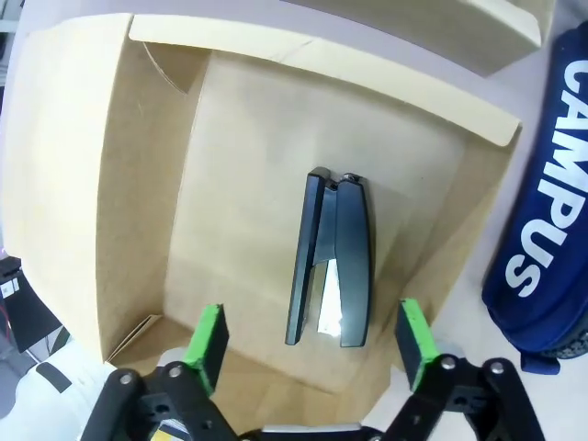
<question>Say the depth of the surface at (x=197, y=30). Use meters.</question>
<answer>0.121 m</answer>
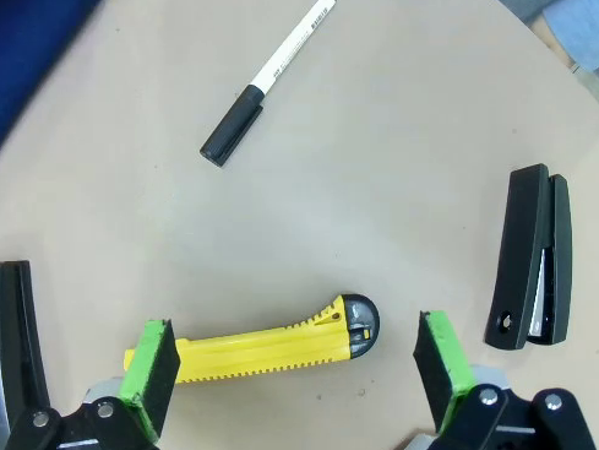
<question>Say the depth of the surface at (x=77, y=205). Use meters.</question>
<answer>0.233 m</answer>
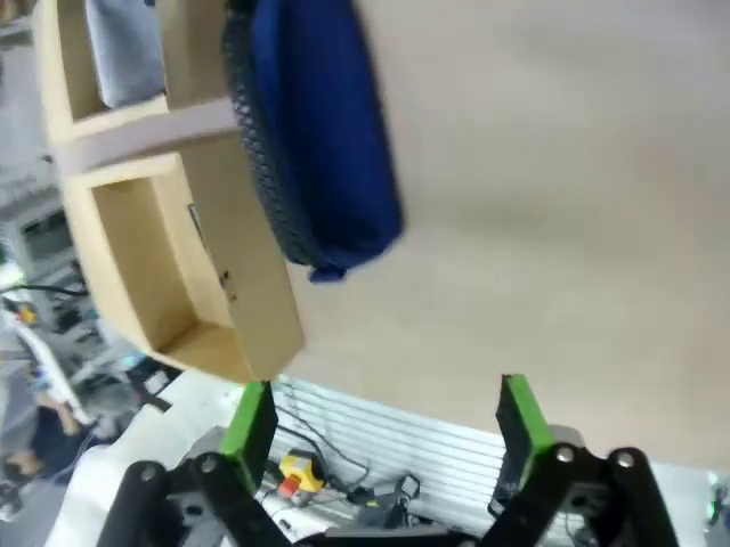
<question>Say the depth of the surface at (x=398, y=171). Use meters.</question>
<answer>0.301 m</answer>
